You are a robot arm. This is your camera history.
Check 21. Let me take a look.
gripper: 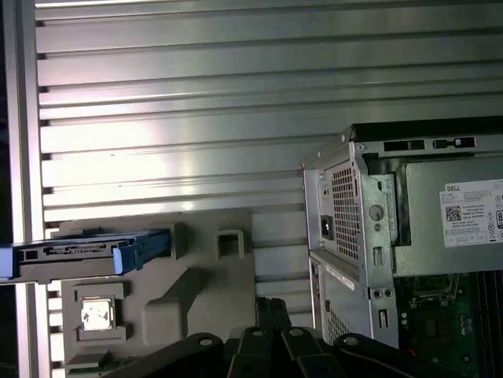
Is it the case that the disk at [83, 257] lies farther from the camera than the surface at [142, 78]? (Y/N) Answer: N
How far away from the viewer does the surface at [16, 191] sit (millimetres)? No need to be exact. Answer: 357 mm
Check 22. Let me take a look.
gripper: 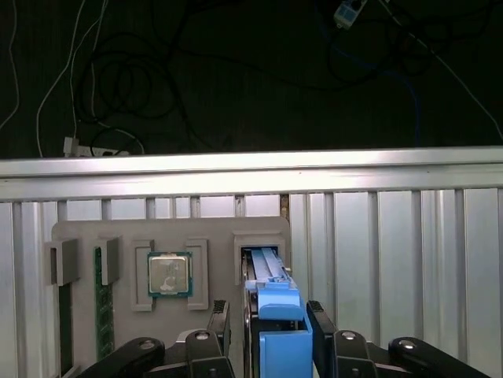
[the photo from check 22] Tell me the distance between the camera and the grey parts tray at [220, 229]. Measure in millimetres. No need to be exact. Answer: 271 mm
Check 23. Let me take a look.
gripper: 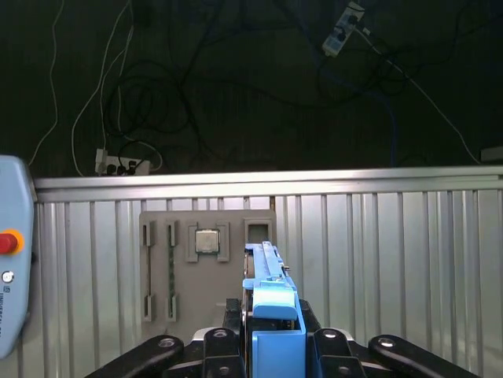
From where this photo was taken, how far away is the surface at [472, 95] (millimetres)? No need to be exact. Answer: 1335 mm
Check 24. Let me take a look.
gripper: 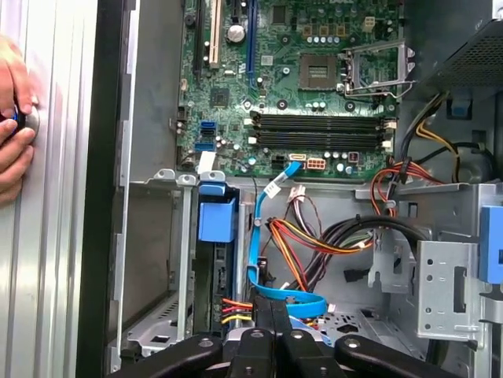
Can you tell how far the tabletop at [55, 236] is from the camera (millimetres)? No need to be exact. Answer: 392 mm
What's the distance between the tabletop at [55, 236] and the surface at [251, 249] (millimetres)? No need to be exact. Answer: 273 mm
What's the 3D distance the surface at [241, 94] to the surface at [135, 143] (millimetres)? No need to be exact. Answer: 146 mm
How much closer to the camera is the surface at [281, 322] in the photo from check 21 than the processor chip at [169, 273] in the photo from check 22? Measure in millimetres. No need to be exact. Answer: 126 mm
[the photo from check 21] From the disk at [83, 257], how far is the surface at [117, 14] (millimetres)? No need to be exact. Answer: 309 mm
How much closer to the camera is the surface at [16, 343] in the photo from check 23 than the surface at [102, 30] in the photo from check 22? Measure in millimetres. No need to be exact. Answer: 643 mm
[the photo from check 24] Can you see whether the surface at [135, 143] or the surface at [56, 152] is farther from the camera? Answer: the surface at [56, 152]
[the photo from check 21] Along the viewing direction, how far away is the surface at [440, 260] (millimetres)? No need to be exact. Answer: 206 mm
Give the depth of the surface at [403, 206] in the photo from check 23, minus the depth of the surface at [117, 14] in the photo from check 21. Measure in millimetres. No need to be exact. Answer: 116 mm
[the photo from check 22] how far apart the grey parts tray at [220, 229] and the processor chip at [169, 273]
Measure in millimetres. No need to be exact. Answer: 56 mm
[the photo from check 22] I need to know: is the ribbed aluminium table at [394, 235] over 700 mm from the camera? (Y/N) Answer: N
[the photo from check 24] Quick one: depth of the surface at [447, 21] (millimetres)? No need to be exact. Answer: 249 mm
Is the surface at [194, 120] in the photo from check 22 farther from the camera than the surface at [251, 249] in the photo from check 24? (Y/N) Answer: Y
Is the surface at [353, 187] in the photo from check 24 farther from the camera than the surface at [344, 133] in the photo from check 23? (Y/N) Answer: N
